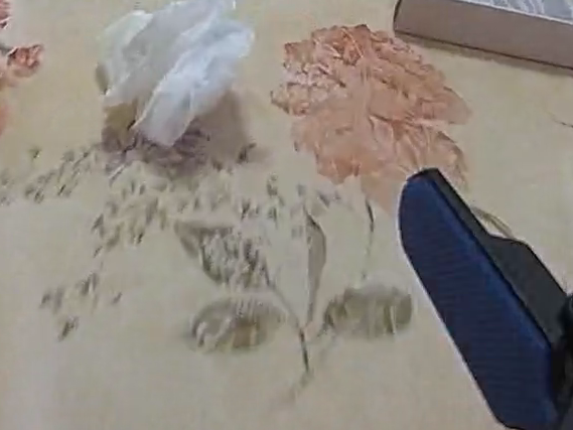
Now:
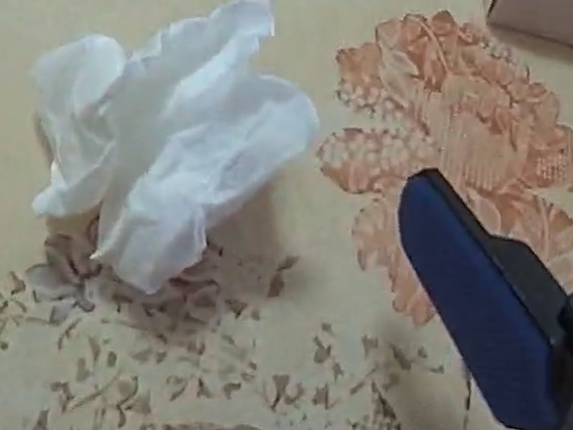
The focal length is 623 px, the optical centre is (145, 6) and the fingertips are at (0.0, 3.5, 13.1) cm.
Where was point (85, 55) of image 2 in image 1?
[128, 20]
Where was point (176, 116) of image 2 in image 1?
[181, 46]
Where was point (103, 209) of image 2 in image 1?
[138, 103]
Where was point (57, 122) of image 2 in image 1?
[111, 61]
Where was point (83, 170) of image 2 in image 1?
[127, 74]
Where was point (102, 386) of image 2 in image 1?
[136, 202]
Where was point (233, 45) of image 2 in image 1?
[213, 13]
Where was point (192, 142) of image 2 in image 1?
[189, 57]
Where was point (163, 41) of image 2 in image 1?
[173, 8]
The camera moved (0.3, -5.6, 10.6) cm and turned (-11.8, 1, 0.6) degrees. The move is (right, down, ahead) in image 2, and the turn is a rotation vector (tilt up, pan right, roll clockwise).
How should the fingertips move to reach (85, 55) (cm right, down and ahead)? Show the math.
Same point in image 1: (128, 20)
Lens distortion: small
Corrected for the turn = (128, 20) rotated by (11.8, -1, -0.6) degrees = (116, -109)
Parallax in y = -109 - 55 = -164 px
Pixels from centre = -109 - 6 = -115 px
Depth = (focal length * move down - pixels from centre * move ahead) / parallax = (623 * (-5.6) - (-115) * 10.6) / (-164) = (-3488.8 - (-1219)) / (-164) = -2269.8 / (-164) = 13.8 cm
Right of the camera = (x - centre x) * depth / focal length = (85 - 145) * 13.8 / 623 = -1.3 cm
Down from the camera = (y - centre y) * depth / focal length = (55 - 6) * 13.8 / 623 = 1.1 cm
Offset = (right, down, depth) - fingertips = (-1.3, 1.1, 13.8) - (0.0, 3.5, 13.1) = (-1.3, -2.4, 0.7) cm
Between the fingers? no
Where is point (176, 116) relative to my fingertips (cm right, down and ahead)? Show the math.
Same point in image 1: (181, 46)
Lens distortion: small
Corrected for the turn = (181, 46) rotated by (11.8, -1, -0.6) degrees = (170, -83)
Parallax in y = -83 - 116 = -199 px
Pixels from centre = -83 - 6 = -89 px
Depth = (focal length * move down - pixels from centre * move ahead) / parallax = (623 * (-5.6) - (-89) * 10.6) / (-199) = (-3488.8 - (-943.4)) / (-199) = -2545.4 / (-199) = 12.8 cm
Right of the camera = (x - centre x) * depth / focal length = (176 - 145) * 12.8 / 623 = 0.6 cm
Down from the camera = (y - centre y) * depth / focal length = (116 - 6) * 12.8 / 623 = 2.3 cm
Offset = (right, down, depth) - fingertips = (0.6, 2.3, 12.8) - (0.0, 3.5, 13.1) = (0.6, -1.2, -0.3) cm
Between the fingers? maybe
